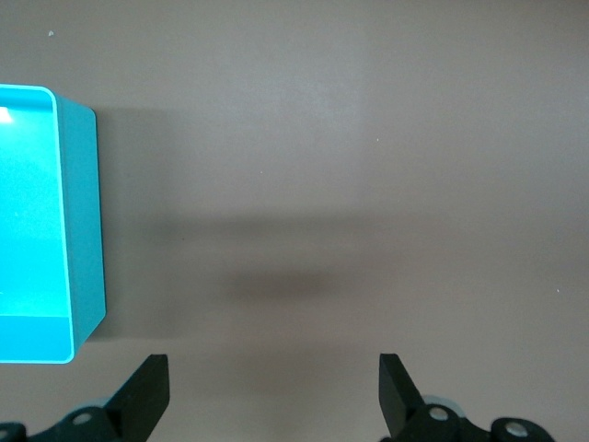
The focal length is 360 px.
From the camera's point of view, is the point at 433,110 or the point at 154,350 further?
the point at 154,350

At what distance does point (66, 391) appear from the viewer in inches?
21.64

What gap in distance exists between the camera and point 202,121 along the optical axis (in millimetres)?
472

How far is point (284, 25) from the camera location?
45.2 centimetres

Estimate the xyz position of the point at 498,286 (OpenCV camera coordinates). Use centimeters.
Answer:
(30.9, 9.5, 54.5)

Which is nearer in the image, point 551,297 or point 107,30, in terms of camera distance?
point 107,30

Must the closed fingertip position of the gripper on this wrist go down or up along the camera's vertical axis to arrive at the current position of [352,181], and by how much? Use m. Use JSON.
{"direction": "up", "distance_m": 0.123}

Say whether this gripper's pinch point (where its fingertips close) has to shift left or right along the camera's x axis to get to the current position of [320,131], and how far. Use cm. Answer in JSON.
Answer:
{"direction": "right", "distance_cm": 4.2}

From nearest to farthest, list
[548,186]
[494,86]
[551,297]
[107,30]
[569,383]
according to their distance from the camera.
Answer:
1. [107,30]
2. [494,86]
3. [548,186]
4. [551,297]
5. [569,383]

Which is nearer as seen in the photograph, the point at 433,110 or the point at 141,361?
the point at 433,110

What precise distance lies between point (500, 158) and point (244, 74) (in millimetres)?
373

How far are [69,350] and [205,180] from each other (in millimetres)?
280

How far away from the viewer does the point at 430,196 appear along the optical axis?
0.509m

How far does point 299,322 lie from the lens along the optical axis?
54.2cm

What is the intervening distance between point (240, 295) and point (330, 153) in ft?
0.797

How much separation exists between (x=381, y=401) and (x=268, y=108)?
405mm

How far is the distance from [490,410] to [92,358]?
64.7 centimetres

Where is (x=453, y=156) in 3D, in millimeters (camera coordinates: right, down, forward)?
(219, -97, 498)

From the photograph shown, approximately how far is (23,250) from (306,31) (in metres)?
0.492

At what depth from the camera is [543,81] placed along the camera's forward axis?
48.2 cm

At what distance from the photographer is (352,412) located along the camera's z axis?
0.581m

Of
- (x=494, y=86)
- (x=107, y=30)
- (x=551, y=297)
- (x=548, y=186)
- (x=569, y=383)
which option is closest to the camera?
(x=107, y=30)

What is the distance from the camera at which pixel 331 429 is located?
0.586m

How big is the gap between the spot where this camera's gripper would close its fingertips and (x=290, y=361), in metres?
0.419

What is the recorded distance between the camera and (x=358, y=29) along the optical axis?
45.7 cm

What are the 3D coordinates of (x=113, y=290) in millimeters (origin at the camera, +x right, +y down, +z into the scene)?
(-268, 96, 518)

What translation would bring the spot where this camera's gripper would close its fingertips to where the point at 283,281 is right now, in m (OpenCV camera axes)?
(-0.009, 0.021, 0.362)
